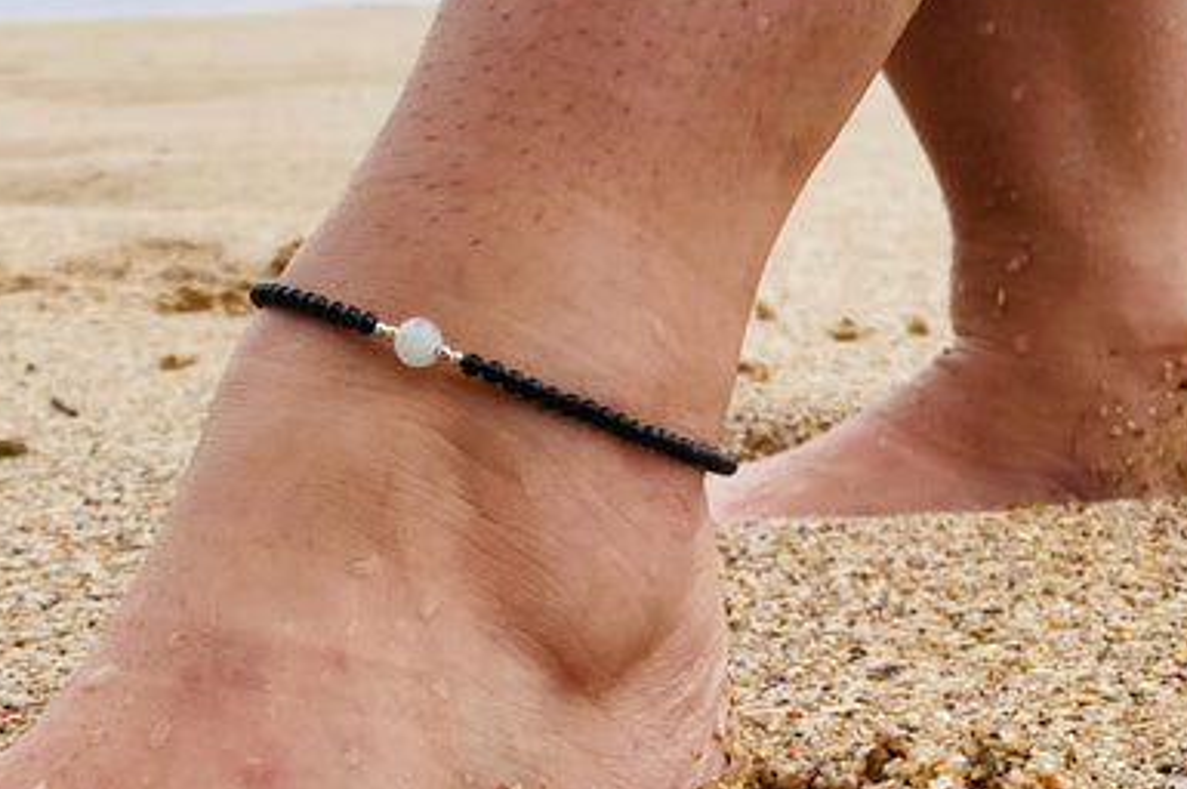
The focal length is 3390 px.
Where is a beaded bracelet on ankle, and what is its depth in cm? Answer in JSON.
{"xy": [491, 371], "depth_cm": 48.4}
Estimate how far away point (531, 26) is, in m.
0.481
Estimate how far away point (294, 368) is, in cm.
49.7
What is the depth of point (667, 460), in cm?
49.7
